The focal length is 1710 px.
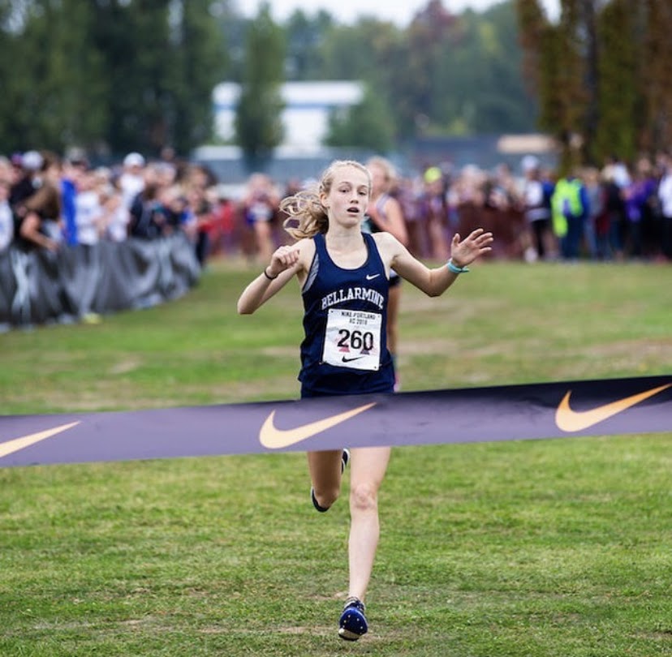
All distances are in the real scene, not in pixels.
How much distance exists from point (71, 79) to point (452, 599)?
186 feet

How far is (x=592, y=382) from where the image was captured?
19.1 feet

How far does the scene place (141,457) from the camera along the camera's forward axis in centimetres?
582

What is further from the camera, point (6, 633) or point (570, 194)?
point (570, 194)

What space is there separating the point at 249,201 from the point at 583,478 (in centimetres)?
3320

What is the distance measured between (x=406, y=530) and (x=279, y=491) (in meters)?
1.46

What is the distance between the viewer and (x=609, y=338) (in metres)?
18.7

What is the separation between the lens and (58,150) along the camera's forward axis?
61.6m

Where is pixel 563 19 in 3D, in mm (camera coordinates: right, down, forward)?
(5456, -7421, 40906)

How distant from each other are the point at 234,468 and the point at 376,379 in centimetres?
424

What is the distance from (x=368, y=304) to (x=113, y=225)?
18387mm

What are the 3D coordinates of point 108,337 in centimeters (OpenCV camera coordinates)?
(-268, 10, 2008)

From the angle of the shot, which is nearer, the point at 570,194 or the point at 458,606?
the point at 458,606

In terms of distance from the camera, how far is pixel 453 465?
35.3ft

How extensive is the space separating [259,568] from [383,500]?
187 centimetres

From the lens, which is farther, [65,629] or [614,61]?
[614,61]

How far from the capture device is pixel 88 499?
9.76 meters

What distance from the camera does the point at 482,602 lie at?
7016mm

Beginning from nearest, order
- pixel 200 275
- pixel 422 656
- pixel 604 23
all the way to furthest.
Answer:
pixel 422 656
pixel 200 275
pixel 604 23

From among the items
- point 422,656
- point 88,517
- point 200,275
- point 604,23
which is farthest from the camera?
point 604,23

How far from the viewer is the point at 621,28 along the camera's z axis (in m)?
40.3

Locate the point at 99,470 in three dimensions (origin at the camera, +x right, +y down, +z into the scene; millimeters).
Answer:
(-1498, 902, 10805)

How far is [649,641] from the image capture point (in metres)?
6.30
